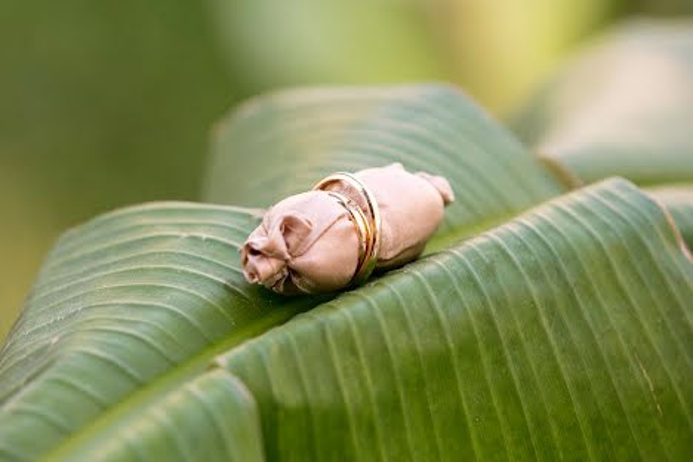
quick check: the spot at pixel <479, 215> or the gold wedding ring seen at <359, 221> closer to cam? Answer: The gold wedding ring seen at <359, 221>
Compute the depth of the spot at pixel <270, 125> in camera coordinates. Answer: 29.8 cm
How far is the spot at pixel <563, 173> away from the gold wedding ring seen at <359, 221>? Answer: 10.6 cm
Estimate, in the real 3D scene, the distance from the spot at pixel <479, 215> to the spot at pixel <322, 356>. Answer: 8.3 cm
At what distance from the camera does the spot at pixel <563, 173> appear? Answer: 29.1 cm
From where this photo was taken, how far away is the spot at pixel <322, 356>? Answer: 19.5 cm
